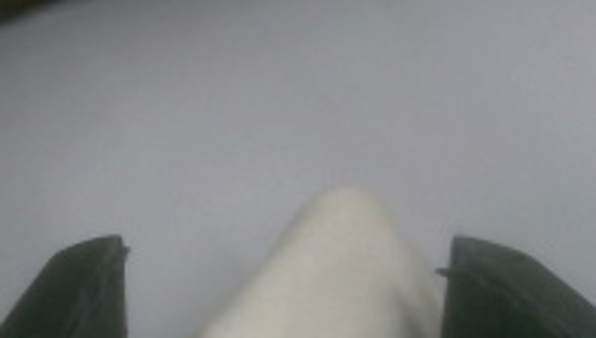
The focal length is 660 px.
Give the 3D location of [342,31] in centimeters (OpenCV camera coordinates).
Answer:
(1.1, -3.5, 17.9)

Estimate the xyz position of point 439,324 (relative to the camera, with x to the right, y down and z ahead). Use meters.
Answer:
(0.024, 0.027, 0.116)

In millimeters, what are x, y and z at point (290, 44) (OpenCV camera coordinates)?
(-3, -32, 175)

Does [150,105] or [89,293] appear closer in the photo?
[89,293]

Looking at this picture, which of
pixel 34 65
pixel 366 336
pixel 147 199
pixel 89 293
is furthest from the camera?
pixel 34 65

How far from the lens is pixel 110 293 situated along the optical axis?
8.9 centimetres

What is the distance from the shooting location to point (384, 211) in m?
0.146

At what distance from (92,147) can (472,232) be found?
0.287 feet

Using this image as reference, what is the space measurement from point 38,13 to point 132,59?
0.032 meters

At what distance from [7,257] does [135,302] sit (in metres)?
0.030

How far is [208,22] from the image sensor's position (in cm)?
17.9

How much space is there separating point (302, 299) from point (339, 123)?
5.5cm

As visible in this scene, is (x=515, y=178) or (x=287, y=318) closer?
(x=287, y=318)

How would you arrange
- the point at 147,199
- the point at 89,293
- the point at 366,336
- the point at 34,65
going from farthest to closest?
the point at 34,65, the point at 147,199, the point at 366,336, the point at 89,293

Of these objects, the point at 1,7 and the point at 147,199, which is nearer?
the point at 147,199

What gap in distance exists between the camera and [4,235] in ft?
0.448

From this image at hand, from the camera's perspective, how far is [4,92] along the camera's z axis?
0.525 feet

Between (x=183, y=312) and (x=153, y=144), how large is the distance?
0.143 ft

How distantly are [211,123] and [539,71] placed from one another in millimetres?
83

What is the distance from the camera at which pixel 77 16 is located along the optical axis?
0.177 metres

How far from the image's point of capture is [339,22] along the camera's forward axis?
18.1 centimetres

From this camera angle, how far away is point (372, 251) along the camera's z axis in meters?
0.132

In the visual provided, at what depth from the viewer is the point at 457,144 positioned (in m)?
0.159
